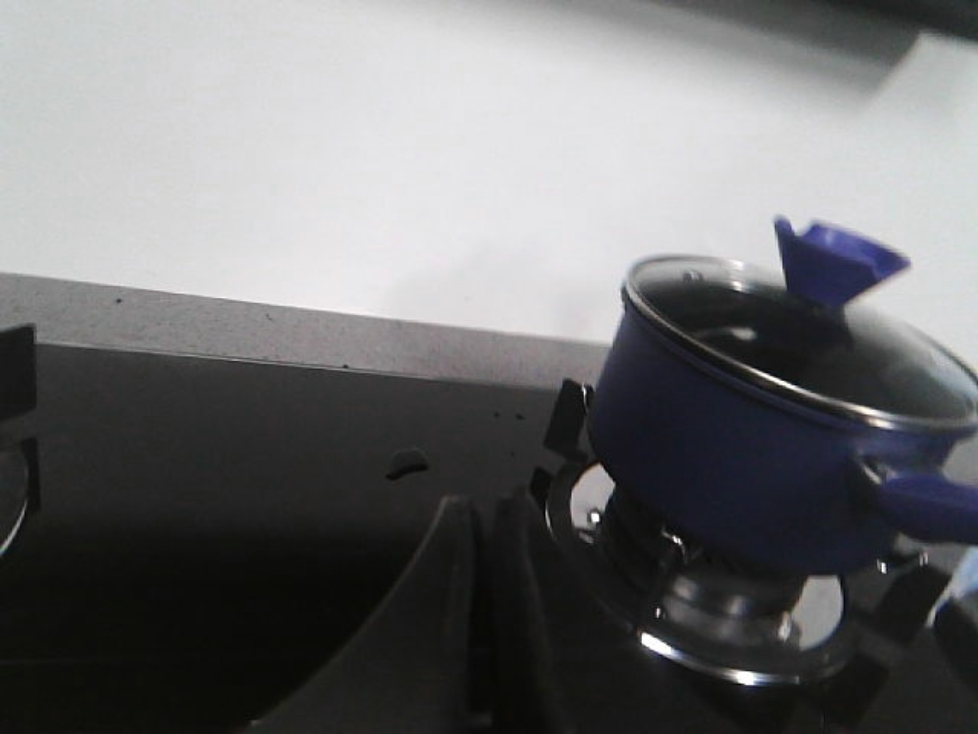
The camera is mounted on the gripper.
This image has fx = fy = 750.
[request] Looking at this frame, should the TCP go left to align with the pot @ (735, 445)? Yes or no?
[reply] no
[request] Need the left-right offset of the blue knob @ (833, 259) wrt the fingertips. Report lengths in inches.
[reply] right by 5.8 inches
[request] fingertips to the pot @ (735, 445), forward component along the tool axis only? Report lengths in inches.
[reply] 6.7 inches
[request] What's the camera's distance to the blue knob @ (833, 259)? Report lengths in inches.
[reply] 12.4 inches
